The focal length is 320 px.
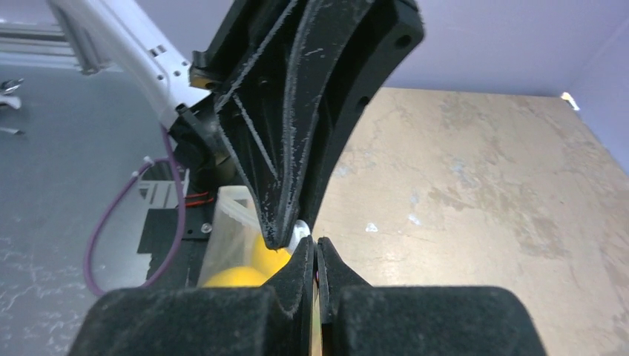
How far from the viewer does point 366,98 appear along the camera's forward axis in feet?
0.506

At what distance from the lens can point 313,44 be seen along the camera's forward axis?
0.398 ft

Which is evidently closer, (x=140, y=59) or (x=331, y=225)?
(x=140, y=59)

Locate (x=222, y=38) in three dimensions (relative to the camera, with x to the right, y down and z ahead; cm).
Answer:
(-4.5, -6.6, 14.8)

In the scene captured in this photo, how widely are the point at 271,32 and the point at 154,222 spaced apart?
0.375m

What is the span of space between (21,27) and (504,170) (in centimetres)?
98.6

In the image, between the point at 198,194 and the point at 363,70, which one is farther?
the point at 198,194

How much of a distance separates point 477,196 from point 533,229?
9.5 cm

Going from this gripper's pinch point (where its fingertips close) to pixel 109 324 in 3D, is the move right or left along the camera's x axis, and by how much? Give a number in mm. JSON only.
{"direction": "left", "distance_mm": 19}

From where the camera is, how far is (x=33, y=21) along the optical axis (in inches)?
25.69

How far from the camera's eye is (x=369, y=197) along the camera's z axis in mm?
501

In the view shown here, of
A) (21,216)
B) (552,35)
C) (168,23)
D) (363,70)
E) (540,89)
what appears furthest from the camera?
(540,89)

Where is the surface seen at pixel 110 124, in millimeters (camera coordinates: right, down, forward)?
(-342, -95, 521)

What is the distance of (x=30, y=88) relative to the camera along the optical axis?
0.548 m

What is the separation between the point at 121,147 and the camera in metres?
0.495

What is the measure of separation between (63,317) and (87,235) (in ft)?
0.329

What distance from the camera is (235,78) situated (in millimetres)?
154

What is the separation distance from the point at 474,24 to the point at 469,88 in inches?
6.15

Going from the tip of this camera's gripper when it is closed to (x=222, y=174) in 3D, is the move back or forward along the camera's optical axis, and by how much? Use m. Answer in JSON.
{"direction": "forward", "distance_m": 0.279}

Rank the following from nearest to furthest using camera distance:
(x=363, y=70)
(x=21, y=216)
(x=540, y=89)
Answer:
1. (x=363, y=70)
2. (x=21, y=216)
3. (x=540, y=89)

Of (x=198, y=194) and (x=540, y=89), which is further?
(x=540, y=89)

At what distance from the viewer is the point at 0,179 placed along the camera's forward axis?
43.8 centimetres

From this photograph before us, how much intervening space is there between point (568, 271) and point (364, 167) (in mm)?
335

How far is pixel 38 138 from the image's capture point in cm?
48.7

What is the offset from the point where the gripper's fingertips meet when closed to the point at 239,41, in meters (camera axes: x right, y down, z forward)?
(-0.036, -0.092, 0.001)

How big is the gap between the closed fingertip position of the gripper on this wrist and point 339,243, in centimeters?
30.7

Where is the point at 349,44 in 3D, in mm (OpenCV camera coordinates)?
(13, -60, 140)
